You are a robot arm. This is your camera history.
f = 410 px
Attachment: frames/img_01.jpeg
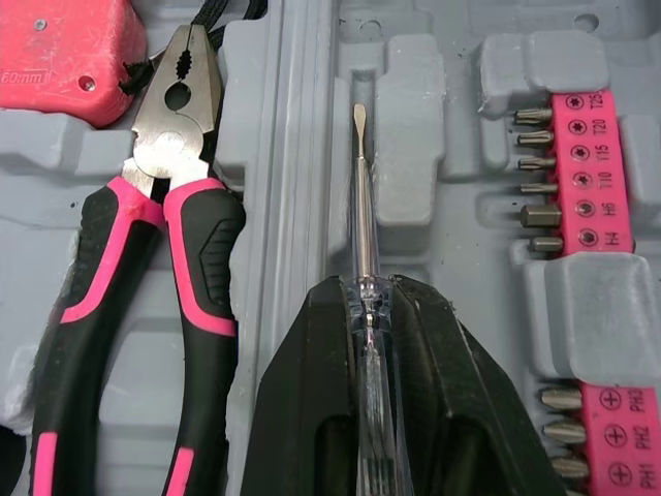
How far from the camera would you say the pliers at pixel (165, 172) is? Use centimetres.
12
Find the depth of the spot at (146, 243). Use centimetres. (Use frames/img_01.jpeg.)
12
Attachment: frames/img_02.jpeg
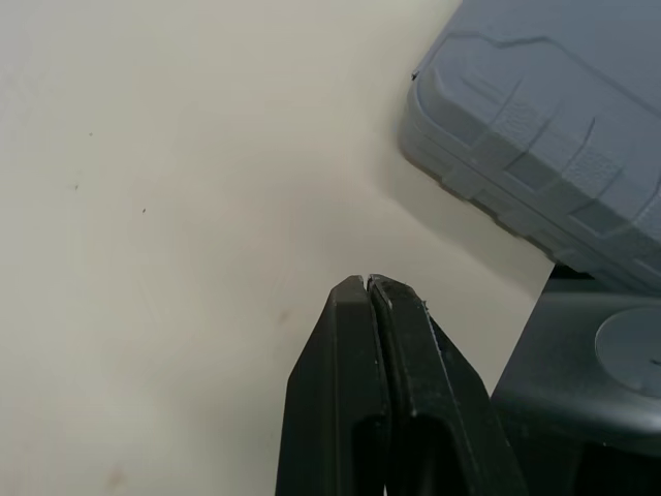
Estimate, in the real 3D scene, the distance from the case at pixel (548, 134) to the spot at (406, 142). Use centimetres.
5
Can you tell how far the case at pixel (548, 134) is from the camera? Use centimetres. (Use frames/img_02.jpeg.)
12
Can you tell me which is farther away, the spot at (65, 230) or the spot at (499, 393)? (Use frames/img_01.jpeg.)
spot at (65, 230)
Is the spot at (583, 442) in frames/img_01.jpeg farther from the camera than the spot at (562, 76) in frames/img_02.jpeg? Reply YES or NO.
NO.
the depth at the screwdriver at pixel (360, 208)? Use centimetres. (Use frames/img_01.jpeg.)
11
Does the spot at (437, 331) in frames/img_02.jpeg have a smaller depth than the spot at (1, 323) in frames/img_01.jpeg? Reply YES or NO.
YES.
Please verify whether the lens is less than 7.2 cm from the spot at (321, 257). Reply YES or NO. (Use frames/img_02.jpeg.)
NO.
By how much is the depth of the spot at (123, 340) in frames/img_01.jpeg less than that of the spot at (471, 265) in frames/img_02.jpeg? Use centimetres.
4
